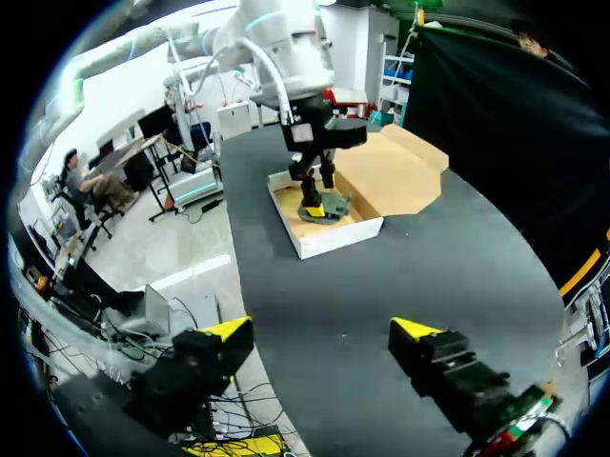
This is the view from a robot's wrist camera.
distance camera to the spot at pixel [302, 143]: 25 cm
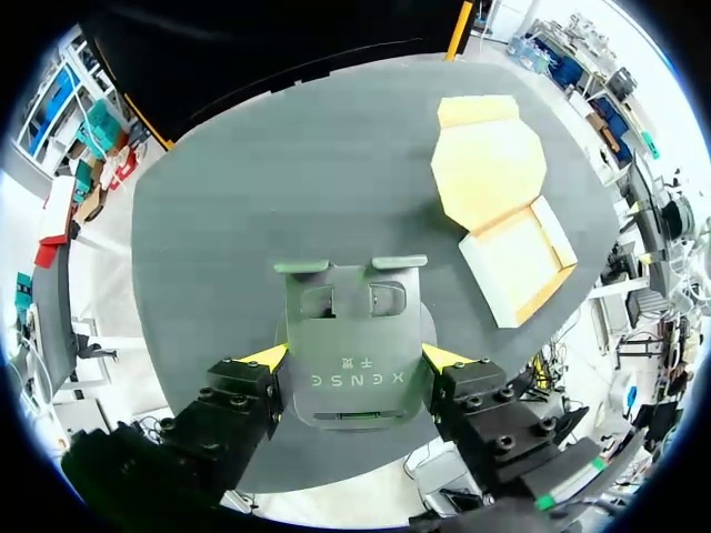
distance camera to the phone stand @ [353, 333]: 10 cm
